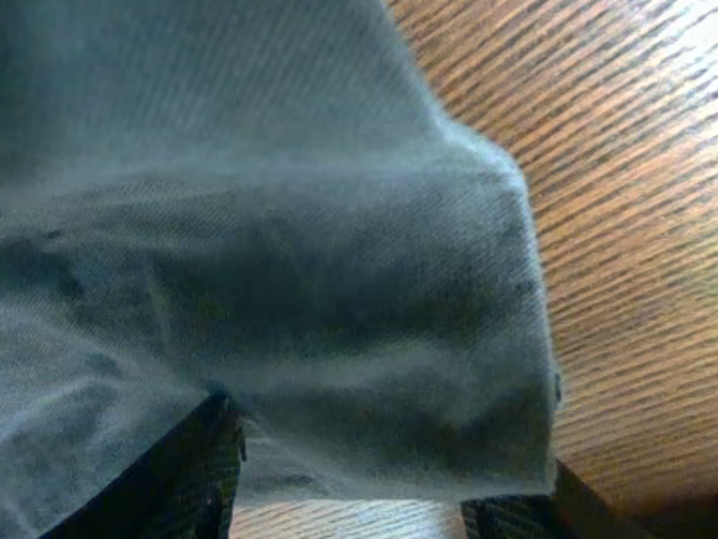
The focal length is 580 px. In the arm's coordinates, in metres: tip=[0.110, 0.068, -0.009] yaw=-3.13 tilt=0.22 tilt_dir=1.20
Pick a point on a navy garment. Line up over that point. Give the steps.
Navy garment: at (145, 201)
Where the gripper would land: (344, 428)
Gap right in the image: about -0.027 m
Gap up in the image: about 0.040 m
Image right, in the arm's axes = (cos(yaw), sin(yaw)) = (cos(-3.13), sin(-3.13)) = (-1.000, -0.012)
Image up, in the arm's axes = (-sin(yaw), cos(yaw)) = (0.012, -1.000)
Move = gap right * image right + gap up * image up = -0.027 * (-1.000, -0.012) + 0.040 * (0.012, -1.000) = (0.027, -0.040) m
Target = tip + move = (0.110, 0.068) + (0.027, -0.040) = (0.137, 0.028) m
Distance to move = sqrt(0.027^2 + (-0.040)^2) = 0.048 m
Already lined up (within 0.02 m)? 0.048 >= 0.02, so no
